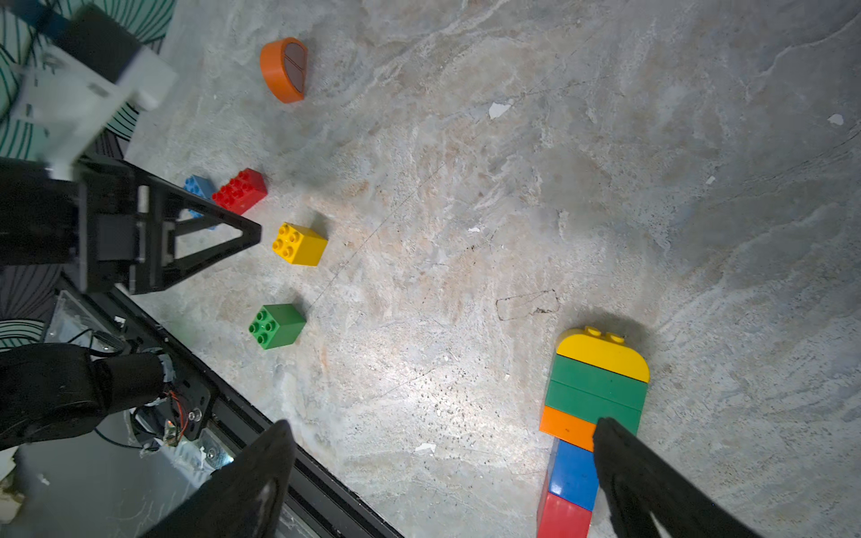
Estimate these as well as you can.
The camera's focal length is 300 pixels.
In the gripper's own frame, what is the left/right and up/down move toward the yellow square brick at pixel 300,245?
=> left: 14.7 cm / down: 3.6 cm
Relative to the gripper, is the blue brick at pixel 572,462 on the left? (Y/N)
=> N
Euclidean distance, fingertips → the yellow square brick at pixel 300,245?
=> approx. 27.4 cm
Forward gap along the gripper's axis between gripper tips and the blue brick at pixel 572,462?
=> approx. 8.1 cm
